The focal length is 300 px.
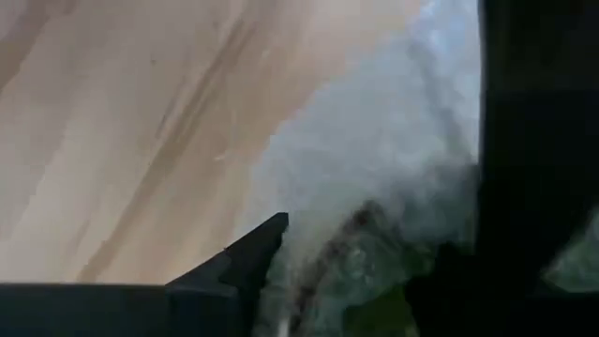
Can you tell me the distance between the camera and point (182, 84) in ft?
0.536

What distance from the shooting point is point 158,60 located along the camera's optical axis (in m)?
0.164

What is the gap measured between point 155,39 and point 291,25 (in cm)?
7.4

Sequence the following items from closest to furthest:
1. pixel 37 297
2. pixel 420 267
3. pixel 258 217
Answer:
1. pixel 37 297
2. pixel 420 267
3. pixel 258 217

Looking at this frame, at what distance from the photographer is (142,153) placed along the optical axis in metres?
0.161

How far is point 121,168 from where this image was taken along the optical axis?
0.160 m

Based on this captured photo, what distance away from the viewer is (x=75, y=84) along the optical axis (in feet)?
0.532

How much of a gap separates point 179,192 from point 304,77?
0.091 meters

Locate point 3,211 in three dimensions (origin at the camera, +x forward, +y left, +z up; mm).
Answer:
(157, 154, -22)

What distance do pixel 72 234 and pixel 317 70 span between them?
0.155m

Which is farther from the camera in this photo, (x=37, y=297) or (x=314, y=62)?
(x=314, y=62)

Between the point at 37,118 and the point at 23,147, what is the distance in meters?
0.017

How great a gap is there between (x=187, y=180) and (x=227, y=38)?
0.080 metres

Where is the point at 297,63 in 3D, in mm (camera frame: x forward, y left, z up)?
(166, 1, 57)

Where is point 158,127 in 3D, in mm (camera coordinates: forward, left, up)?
(162, 75, 22)

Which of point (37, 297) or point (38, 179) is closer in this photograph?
point (37, 297)

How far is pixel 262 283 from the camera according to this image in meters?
0.073

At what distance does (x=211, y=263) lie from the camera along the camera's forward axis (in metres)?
0.068

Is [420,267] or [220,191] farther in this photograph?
[220,191]

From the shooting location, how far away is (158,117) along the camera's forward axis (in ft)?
0.532

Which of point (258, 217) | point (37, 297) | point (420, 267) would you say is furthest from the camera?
point (258, 217)

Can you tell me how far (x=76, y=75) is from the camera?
0.533 feet
